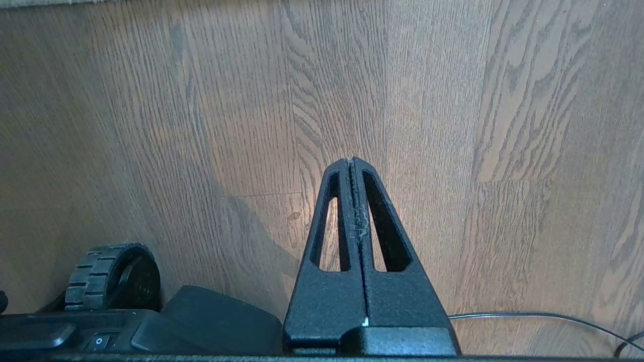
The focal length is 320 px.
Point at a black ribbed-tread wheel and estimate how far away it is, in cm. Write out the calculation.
Location: (114, 280)
Edge pixels: (70, 277), (159, 277)
Size in the image = 159 - 70 = 89 px
True size: about 12.5 cm
Depth = focal length * true size / size in the image = 320 * 12.5 / 89 = 44.9 cm
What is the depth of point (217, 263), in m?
0.542
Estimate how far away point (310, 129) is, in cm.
44.6
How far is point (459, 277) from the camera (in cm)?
53.8
